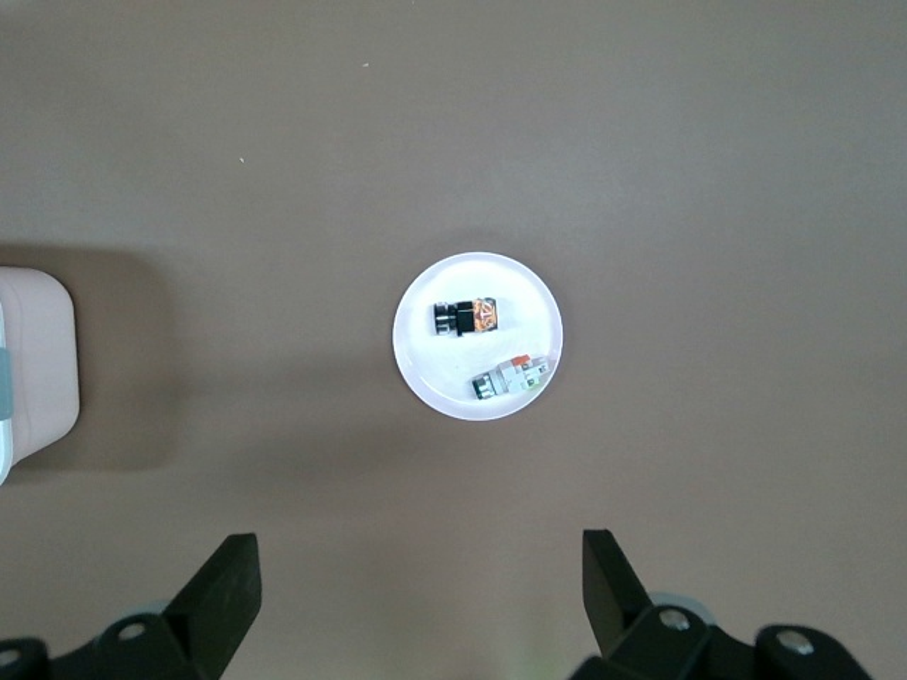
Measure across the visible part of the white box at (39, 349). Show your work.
Actual size ≈ 18.5 cm
Edge pixels: (39, 272), (39, 449)
Apparent size = 449 - 272 = 177 px
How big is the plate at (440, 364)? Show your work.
Actual size ≈ 18.4 cm
Edge pixels: (477, 252), (477, 420)
Apparent size = 420 - 252 = 168 px
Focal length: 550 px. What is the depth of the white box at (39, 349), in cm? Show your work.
Distance from the camera = focal length * actual size / apparent size = 550 * 18.5 / 177 = 57.5 cm
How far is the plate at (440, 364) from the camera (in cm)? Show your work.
Distance from the camera = focal length * actual size / apparent size = 550 * 18.4 / 168 = 60.2 cm
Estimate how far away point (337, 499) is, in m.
0.641
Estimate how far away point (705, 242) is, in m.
0.598
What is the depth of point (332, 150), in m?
0.590
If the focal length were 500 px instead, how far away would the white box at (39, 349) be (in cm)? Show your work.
Distance from the camera = focal length * actual size / apparent size = 500 * 18.5 / 177 = 52.3 cm
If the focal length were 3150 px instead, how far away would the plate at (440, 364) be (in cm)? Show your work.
Distance from the camera = focal length * actual size / apparent size = 3150 * 18.4 / 168 = 345.0 cm
